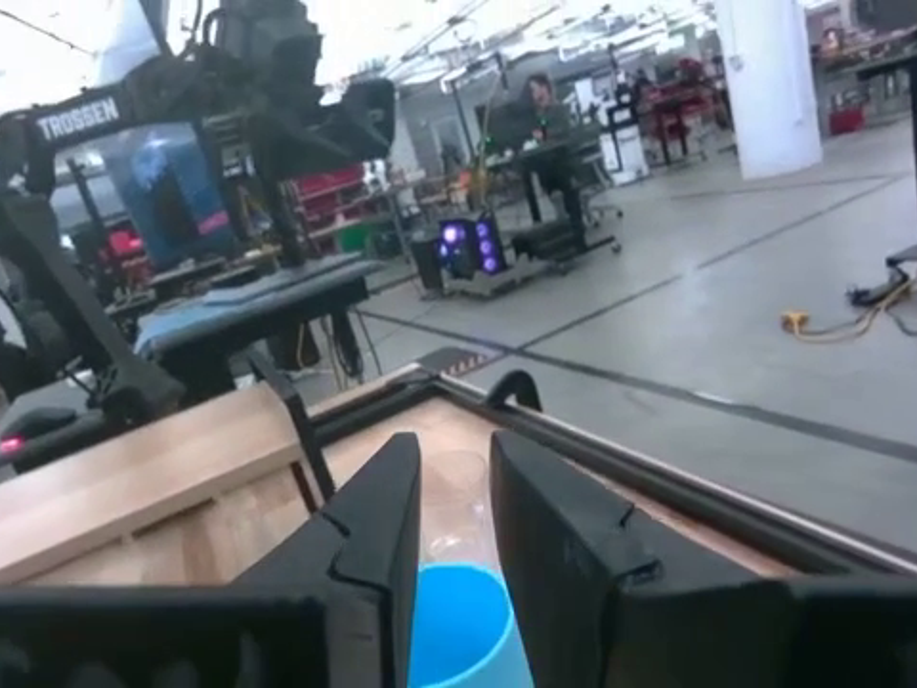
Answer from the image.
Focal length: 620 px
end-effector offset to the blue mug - right by 2.7 cm, down by 21.0 cm, forward by 15.5 cm
